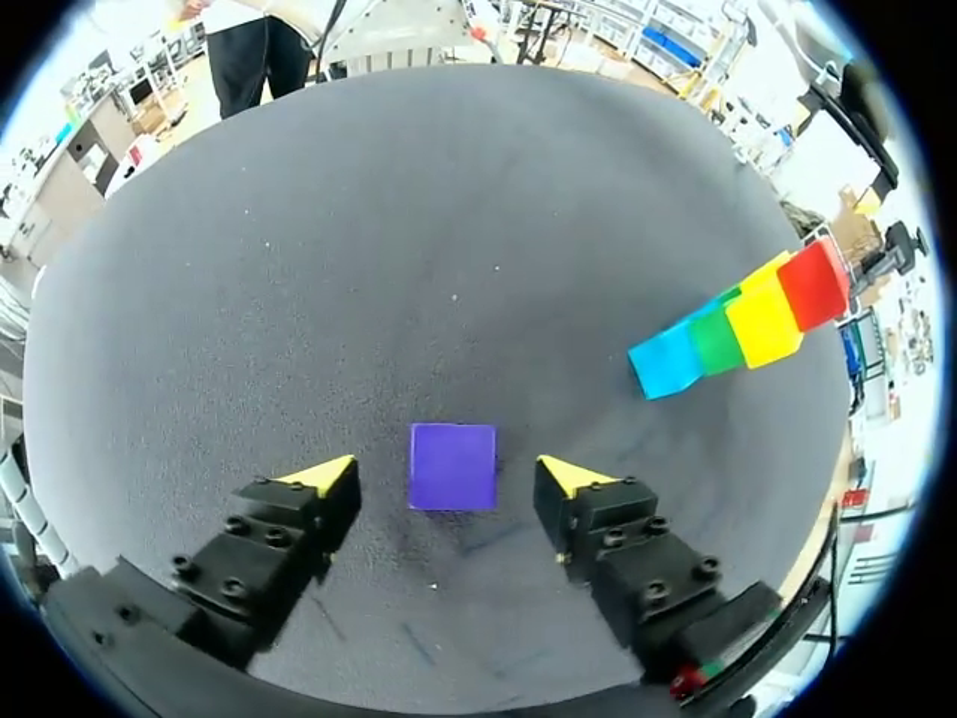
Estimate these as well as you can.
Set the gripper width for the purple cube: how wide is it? approximately 29 mm
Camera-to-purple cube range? approximately 99 mm
